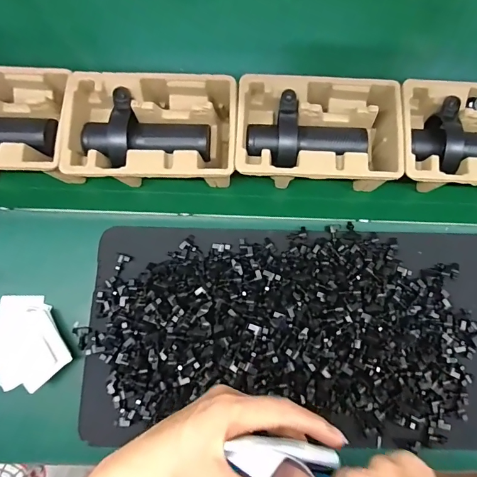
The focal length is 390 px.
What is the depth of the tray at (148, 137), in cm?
55.3
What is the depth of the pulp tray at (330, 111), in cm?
56.9
